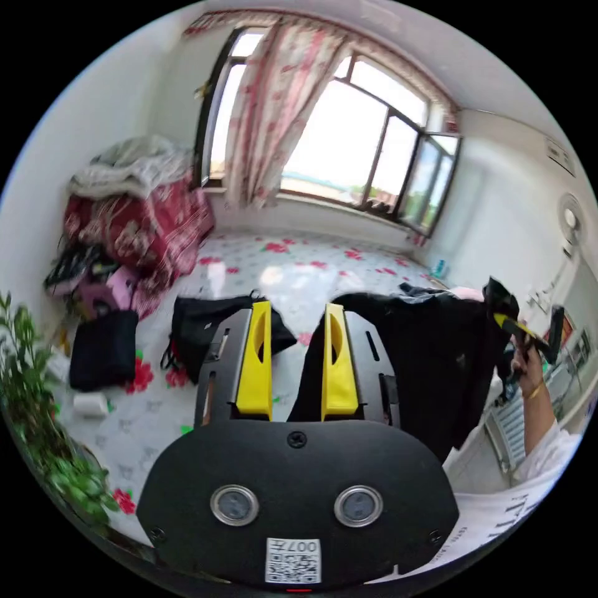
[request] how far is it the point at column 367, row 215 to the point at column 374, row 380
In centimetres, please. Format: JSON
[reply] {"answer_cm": 203.5}
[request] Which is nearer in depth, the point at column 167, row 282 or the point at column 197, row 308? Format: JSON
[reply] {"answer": "point at column 197, row 308"}
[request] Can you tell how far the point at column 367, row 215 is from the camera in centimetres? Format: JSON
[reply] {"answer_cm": 170.2}
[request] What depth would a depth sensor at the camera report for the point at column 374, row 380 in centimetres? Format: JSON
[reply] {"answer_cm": 7.0}
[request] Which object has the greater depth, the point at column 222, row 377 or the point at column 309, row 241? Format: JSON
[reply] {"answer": "point at column 309, row 241"}
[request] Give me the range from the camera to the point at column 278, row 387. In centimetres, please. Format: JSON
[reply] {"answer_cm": 51.3}
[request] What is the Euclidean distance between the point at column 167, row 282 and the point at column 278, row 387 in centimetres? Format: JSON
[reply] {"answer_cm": 70.2}
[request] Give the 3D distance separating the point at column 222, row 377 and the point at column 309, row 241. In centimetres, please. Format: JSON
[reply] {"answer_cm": 165.2}
